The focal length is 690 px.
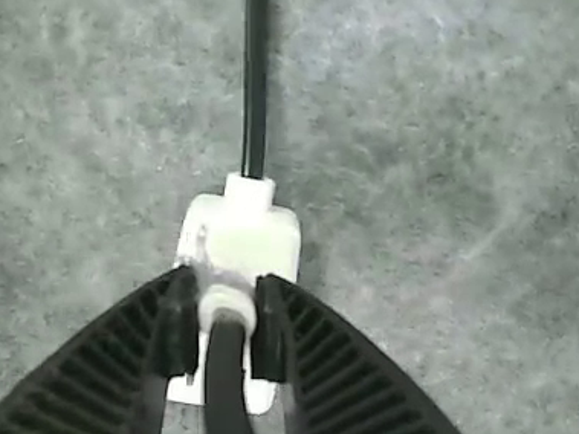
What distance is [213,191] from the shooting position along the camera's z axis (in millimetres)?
176

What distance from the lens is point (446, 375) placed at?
0.19m

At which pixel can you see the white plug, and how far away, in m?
(240, 233), 0.160 m

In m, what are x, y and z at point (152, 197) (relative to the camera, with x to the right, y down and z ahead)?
(-0.035, -0.005, 0.176)

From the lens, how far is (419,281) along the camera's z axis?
18.5cm

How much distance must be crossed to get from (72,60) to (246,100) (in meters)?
0.04

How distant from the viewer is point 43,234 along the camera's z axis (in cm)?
17.7

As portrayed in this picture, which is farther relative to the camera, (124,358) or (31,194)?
(31,194)

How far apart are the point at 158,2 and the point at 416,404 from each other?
0.11 m

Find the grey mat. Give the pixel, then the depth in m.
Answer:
(564, 48), 0.170 m

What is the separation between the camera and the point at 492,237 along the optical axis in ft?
0.60

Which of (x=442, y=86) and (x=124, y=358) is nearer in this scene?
(x=124, y=358)

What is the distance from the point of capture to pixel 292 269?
0.16 meters

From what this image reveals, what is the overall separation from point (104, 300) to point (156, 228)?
0.02 meters

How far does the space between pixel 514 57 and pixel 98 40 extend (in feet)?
0.33

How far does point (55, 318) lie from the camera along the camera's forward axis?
18.4cm

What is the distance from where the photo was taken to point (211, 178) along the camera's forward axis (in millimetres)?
175

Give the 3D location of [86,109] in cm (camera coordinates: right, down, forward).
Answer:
(-5.0, -2.7, 16.9)

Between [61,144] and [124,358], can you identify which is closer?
[124,358]
